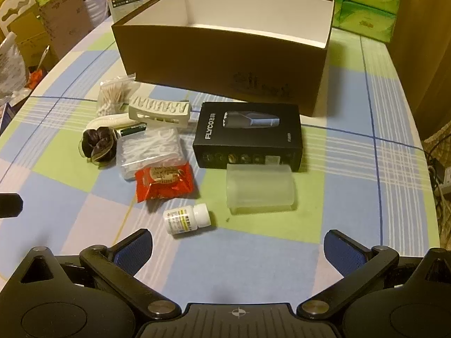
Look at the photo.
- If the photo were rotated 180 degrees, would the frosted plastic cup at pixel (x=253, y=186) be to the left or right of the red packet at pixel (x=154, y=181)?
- left
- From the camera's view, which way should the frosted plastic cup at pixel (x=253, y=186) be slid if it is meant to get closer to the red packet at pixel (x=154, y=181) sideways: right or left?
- left
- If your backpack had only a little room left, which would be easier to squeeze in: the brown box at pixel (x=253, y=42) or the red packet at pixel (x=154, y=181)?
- the red packet
